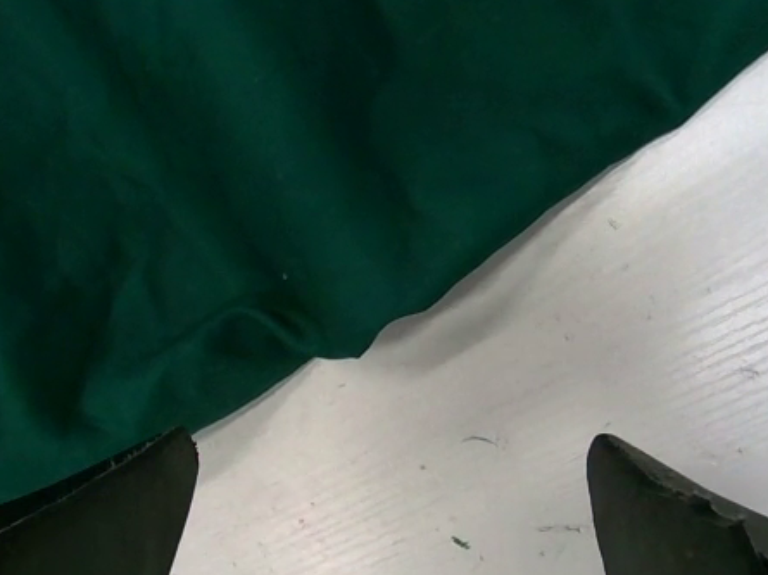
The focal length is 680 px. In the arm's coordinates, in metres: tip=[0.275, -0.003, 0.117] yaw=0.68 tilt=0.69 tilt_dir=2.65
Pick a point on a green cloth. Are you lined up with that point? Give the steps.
Green cloth: at (166, 175)
Where the gripper would land if lowered vertically: (490, 351)
Gap right in the image: about -0.116 m
Gap up in the image: about 0.062 m
Image right, in the arm's axes = (cos(yaw), sin(yaw)) = (cos(0.68), sin(0.68)) = (0.778, 0.629)
Image up, in the arm's axes = (-sin(yaw), cos(yaw)) = (-0.629, 0.778)
Move = gap right * image right + gap up * image up = -0.116 * (0.778, 0.629) + 0.062 * (-0.629, 0.778) = (-0.129, -0.025) m
New position = tip + move = (0.275, -0.003) + (-0.129, -0.025) = (0.146, -0.028) m
Length of the move = sqrt((-0.129)^2 + (-0.025)^2) = 0.131 m
Lined up (within 0.02 m)? 0.131 >= 0.02, so no
